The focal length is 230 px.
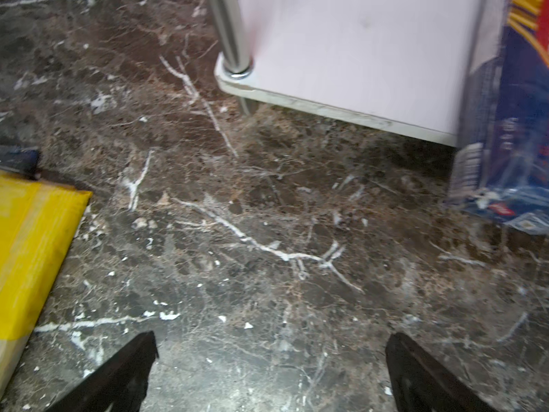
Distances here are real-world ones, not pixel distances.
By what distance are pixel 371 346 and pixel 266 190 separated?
0.187m

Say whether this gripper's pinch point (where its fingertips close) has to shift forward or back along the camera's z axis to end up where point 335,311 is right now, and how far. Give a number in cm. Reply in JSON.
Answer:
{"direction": "forward", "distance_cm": 14.6}

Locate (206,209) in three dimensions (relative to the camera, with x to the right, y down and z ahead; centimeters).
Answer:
(-7.8, 0.5, 26.2)

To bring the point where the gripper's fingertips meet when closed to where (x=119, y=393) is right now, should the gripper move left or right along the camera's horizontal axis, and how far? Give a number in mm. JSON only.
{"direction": "left", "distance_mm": 47}

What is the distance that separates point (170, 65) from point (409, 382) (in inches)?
14.37

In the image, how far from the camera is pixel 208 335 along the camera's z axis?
0.235 metres

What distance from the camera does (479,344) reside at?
0.231 metres

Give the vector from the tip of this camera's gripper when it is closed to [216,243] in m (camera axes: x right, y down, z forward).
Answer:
(-0.062, -0.014, 0.161)

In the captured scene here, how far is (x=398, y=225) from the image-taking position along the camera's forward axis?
255 mm

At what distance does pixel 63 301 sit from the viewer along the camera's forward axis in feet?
0.795

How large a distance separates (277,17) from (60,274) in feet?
1.127

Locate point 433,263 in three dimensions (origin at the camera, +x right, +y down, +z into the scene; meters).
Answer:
(0.169, 0.057, 0.247)

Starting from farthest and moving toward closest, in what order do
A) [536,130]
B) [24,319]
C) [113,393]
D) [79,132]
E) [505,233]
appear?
[79,132], [505,233], [24,319], [536,130], [113,393]

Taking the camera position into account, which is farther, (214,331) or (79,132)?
(79,132)

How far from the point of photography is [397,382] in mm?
81

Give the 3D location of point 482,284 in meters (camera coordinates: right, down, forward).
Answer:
(0.216, 0.076, 0.242)

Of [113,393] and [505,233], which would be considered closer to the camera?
[113,393]

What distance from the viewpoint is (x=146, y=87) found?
29.5 cm

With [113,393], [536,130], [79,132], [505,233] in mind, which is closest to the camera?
[113,393]

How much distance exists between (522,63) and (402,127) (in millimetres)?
83

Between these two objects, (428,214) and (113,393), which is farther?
(428,214)

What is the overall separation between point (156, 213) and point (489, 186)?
0.992ft

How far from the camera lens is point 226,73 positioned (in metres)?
0.220

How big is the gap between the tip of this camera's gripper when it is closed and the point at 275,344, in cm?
16.2

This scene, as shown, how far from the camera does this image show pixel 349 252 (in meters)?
0.250

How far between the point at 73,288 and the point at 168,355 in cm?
12.7

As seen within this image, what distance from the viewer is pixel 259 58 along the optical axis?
0.223 m
